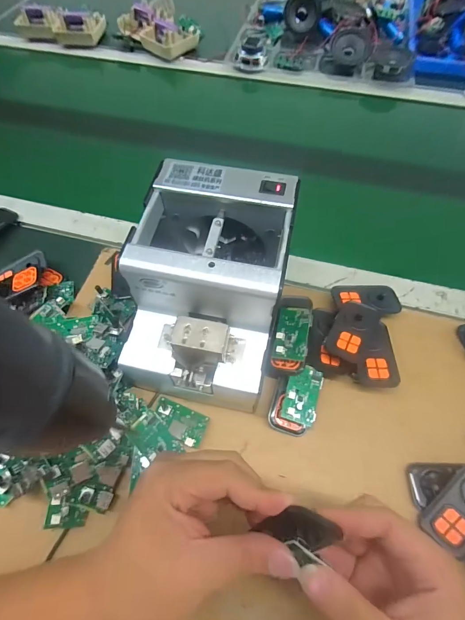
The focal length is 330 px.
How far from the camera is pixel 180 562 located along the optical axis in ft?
0.610

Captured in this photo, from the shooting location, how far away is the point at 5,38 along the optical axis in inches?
29.31

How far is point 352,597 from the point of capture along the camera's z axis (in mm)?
180

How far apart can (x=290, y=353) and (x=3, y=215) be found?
1.438 ft

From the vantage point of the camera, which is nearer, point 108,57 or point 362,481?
point 362,481

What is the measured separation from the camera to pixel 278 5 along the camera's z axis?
2.270 feet

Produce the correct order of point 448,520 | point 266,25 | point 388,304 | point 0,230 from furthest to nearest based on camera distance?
point 266,25, point 0,230, point 388,304, point 448,520

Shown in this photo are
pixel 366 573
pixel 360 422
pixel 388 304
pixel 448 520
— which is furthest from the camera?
pixel 388 304

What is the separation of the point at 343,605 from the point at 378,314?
0.250 meters

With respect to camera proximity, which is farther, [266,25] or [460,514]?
[266,25]

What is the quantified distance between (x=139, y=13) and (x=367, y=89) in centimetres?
49.9

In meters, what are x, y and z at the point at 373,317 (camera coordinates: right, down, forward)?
(0.147, 0.008, 0.350)

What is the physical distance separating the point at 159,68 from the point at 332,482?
81.5 centimetres

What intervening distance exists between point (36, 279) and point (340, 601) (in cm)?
40.3

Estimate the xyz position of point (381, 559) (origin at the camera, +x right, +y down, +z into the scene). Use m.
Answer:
(0.098, 0.165, 0.219)

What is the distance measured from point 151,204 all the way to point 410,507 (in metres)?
0.341

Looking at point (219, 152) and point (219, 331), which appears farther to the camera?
point (219, 152)

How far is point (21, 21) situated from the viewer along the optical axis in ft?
2.333

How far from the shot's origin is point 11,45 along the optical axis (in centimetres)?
73.9

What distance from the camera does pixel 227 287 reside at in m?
0.242

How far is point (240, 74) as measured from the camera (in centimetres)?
66.7

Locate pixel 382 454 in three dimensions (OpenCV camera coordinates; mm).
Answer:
(141, 136, 315)

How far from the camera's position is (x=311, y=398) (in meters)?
0.319
